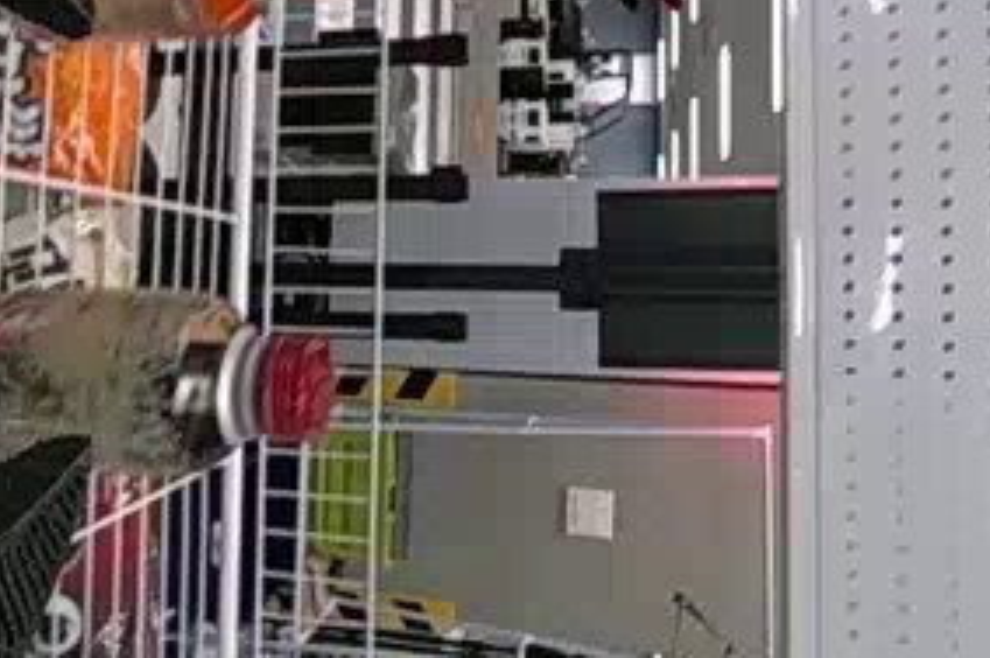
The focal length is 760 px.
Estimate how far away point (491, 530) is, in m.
2.031
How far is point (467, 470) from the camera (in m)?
2.060
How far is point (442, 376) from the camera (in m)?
2.100
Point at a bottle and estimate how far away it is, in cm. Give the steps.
Position in the image: (138, 369)
Endpoints: (146, 292), (146, 474)
Size in the image = 474 - 292 = 182 px
True size: about 6.3 cm
Depth = focal length * true size / size in the image = 760 * 6.3 / 182 = 26.3 cm
